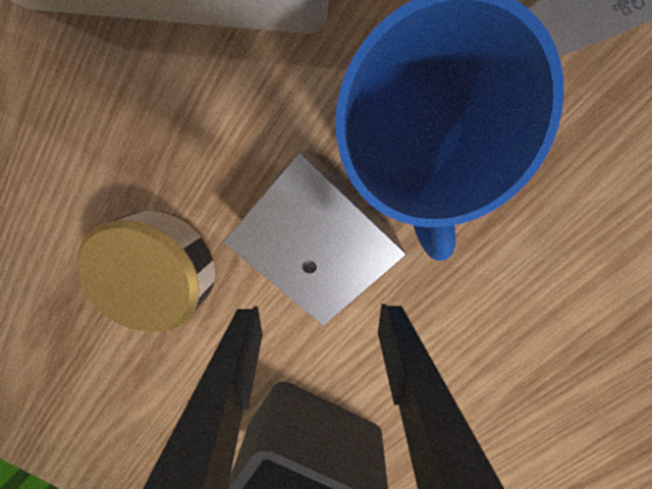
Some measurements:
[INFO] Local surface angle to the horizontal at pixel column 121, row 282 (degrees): 0
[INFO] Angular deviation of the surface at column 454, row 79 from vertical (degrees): 0
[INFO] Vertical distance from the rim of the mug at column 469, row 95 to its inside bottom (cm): 8.5
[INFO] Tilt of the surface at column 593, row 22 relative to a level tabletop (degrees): 90
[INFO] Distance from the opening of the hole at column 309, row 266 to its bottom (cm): 0.7
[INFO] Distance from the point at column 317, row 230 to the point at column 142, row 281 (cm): 12.6
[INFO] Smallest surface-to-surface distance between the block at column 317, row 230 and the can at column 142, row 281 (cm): 3.2
